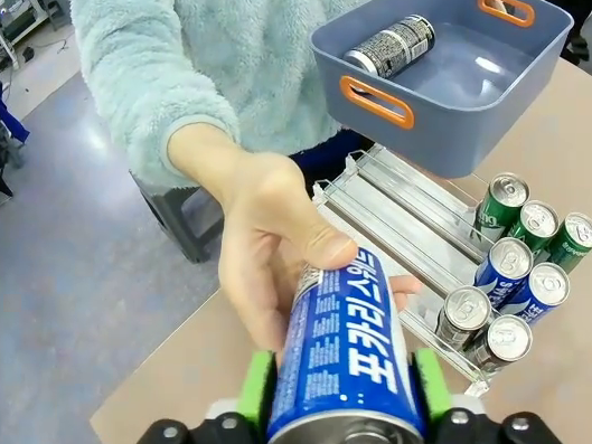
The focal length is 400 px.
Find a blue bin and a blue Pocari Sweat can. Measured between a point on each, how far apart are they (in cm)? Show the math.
Blue bin: pixel (444, 111), depth ≈ 30.1 cm
Blue Pocari Sweat can: pixel (345, 433), depth ≈ 10.1 cm
Offset across the image ≈ 17.5 cm
Depth offset = 30.1 - 10.1 = 20.0 cm
Straight-line distance = √(offset across the image² + depth offset²) = √(17.5² + 20.0²) = 26.6 cm
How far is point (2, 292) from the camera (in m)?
1.572
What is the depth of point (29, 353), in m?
1.425
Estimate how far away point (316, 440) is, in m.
0.102
